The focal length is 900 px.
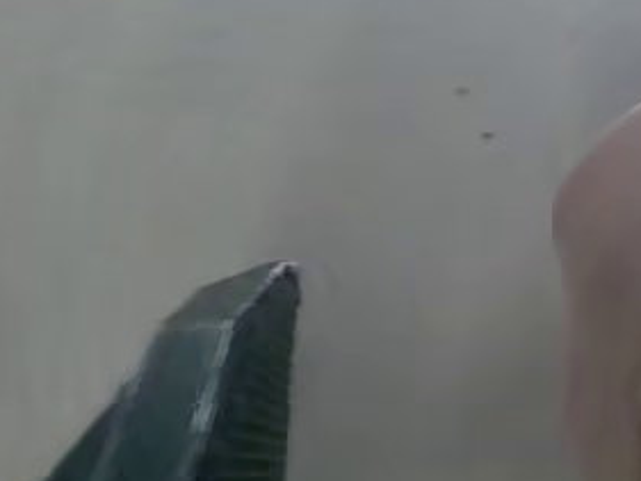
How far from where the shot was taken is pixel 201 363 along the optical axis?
0.242 feet

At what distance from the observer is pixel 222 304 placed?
3.28 inches

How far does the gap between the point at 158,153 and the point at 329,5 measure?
48 millimetres

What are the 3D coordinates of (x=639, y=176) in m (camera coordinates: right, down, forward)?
(0.027, -0.005, 0.073)

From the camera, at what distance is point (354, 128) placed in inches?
6.58

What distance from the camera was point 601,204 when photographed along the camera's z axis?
75 mm

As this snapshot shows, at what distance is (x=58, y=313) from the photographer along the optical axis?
0.157 m

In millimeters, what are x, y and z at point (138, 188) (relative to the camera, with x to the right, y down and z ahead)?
(-33, -10, 168)

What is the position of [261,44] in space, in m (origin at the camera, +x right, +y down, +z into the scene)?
(-0.012, -0.040, 0.184)

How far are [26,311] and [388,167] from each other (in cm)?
6.7

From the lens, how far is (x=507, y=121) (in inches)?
6.37

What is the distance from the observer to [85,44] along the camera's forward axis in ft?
0.630

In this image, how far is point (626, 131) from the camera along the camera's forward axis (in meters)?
0.075

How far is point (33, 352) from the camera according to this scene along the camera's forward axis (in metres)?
0.153
